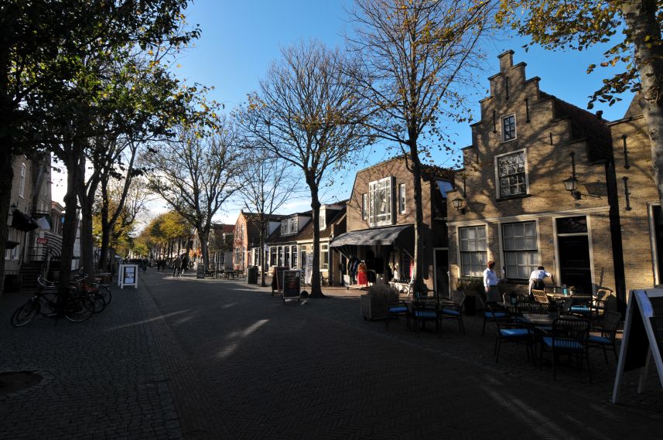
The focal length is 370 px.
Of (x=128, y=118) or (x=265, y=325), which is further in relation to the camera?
(x=265, y=325)

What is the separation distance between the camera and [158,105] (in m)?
8.16

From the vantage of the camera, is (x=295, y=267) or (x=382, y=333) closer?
(x=382, y=333)

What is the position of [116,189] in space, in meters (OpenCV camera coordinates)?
(-19.25, -2.77, 33.06)

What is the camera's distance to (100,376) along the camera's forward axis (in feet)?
19.0

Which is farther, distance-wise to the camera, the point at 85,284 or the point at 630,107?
the point at 85,284

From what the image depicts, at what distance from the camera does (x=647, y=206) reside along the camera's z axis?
1022cm

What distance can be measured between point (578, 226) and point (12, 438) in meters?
14.1

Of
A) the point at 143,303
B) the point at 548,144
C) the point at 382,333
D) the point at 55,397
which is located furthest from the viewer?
the point at 143,303

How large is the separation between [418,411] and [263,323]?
6.90 metres

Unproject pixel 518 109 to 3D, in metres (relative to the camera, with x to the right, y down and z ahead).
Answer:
(7.07, -4.18, 13.95)

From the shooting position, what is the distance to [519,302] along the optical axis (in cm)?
857

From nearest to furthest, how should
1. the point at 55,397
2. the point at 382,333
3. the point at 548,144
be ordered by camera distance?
1. the point at 55,397
2. the point at 382,333
3. the point at 548,144

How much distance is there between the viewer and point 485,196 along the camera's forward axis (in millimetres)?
14883

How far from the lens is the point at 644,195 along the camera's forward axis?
10273 millimetres

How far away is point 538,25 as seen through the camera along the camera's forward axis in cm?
839

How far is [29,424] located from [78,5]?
6374mm

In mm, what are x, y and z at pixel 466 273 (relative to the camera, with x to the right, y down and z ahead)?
(5691, 2257, 15617)

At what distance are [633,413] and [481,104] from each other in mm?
13265

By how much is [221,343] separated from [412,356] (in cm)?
415

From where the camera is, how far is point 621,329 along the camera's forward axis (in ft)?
32.1

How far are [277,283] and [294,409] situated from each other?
43.7 feet

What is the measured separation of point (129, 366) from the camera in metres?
6.36
